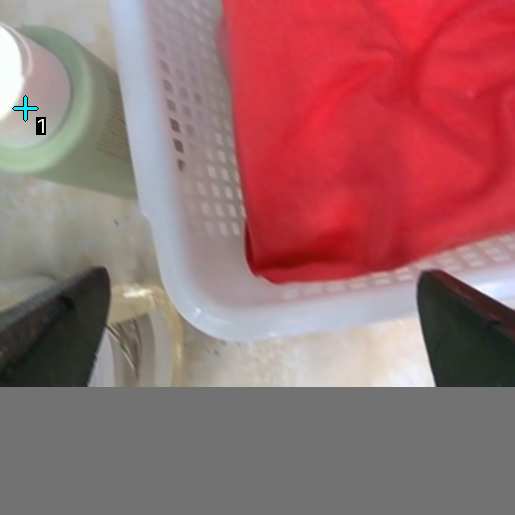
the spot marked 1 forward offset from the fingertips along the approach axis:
3.2 inches
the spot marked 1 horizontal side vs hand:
Left
